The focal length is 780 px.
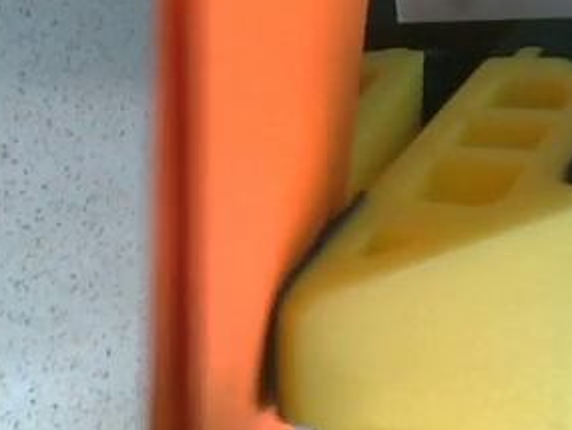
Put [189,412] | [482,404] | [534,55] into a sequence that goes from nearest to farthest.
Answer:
[189,412] → [482,404] → [534,55]

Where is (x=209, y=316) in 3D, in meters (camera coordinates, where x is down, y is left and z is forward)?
(0.009, 0.007, 0.066)

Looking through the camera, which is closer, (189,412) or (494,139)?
(189,412)

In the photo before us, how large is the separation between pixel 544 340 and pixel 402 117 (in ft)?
0.165

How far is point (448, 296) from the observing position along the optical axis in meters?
0.082

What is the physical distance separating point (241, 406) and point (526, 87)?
0.199 ft

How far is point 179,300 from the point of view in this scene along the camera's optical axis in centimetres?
6.4

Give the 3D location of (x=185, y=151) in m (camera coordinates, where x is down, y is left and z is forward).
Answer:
(-0.005, 0.008, 0.061)

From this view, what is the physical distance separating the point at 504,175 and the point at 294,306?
29 mm

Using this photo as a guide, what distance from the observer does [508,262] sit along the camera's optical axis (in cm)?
8.3

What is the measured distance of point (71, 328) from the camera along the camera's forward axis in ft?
1.096

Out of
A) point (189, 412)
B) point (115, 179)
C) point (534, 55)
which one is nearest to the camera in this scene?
point (189, 412)

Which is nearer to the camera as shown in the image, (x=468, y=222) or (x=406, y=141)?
(x=468, y=222)

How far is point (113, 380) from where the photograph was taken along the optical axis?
0.362m

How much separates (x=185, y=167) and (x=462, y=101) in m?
0.056

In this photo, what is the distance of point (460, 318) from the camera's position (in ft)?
0.272

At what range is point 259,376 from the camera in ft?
0.267

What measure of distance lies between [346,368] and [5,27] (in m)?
0.271

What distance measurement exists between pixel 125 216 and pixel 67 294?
6.4 cm

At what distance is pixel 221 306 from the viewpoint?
0.068m

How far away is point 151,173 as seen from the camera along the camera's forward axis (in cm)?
41.5

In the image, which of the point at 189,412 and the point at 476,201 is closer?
the point at 189,412

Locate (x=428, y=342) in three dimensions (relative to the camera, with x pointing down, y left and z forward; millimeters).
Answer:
(13, -15, 83)
